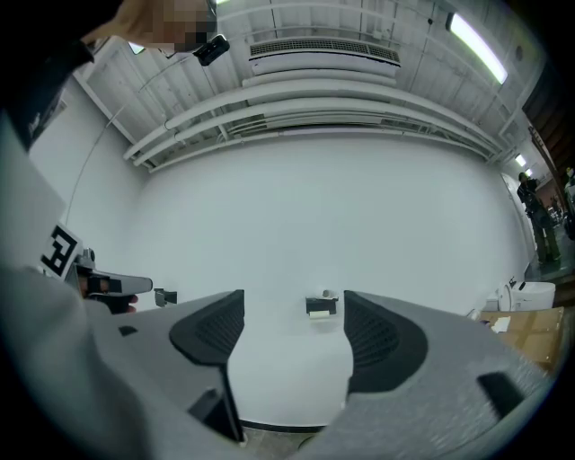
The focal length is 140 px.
- What is the depth value of the spot near (321, 306), in centimetres? Roughly is fine. Return JSON.
- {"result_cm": 62}
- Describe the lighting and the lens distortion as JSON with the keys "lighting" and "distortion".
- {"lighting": "bright artificial ceiling lights", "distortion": "strong fisheye"}
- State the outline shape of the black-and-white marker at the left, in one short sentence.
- The marker is square.
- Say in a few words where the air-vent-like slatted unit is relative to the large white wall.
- Above the white wall
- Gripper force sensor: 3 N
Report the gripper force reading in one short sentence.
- The gripper force reading is 3 N.
